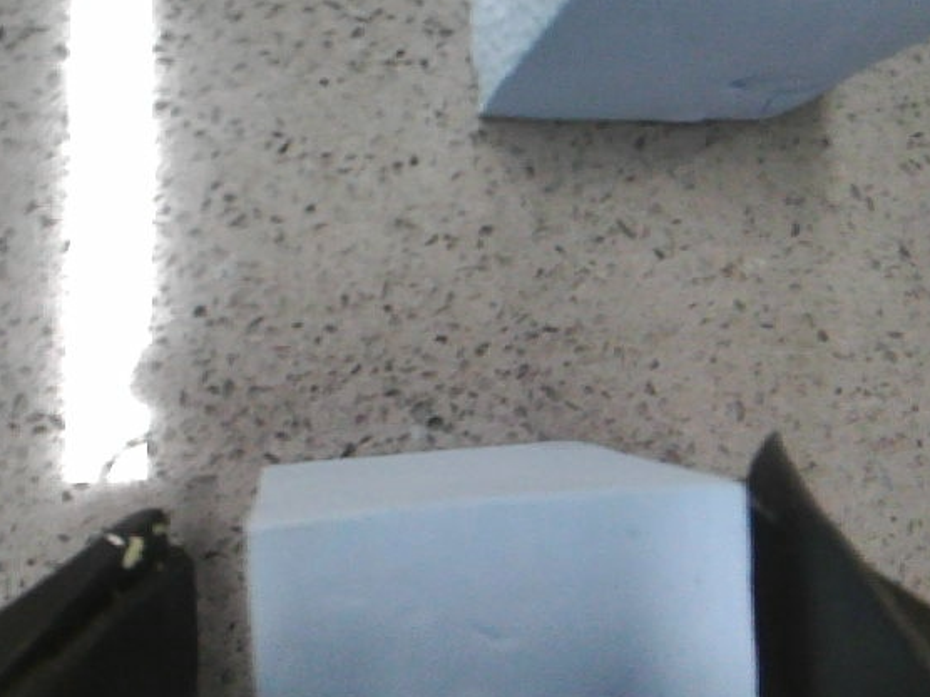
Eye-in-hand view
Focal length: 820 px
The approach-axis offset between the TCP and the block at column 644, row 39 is 3.0 centimetres.
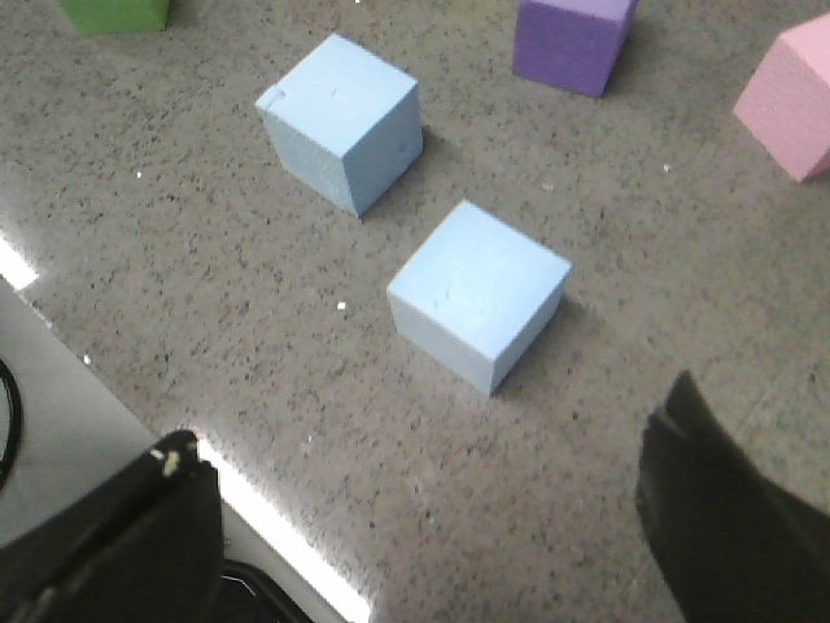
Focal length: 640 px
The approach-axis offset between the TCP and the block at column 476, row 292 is 16.2 centimetres.
